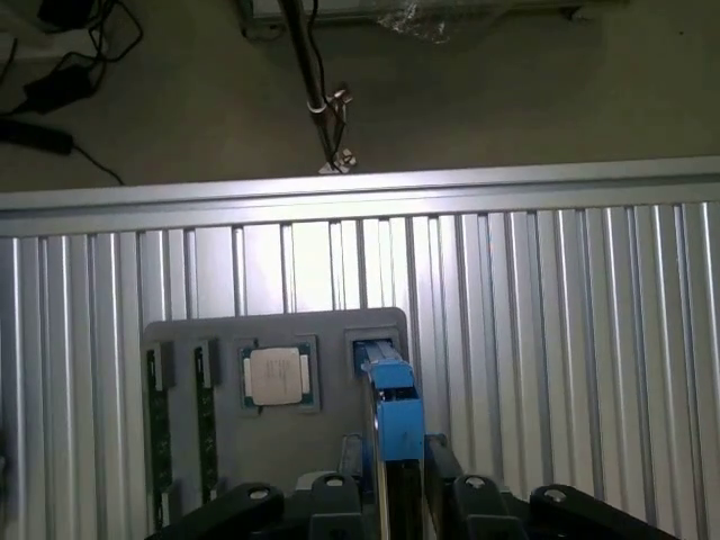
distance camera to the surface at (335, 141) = 0.58 m
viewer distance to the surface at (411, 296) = 0.36 m
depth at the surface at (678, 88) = 1.22 m
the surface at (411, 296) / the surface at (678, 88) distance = 1.33 m
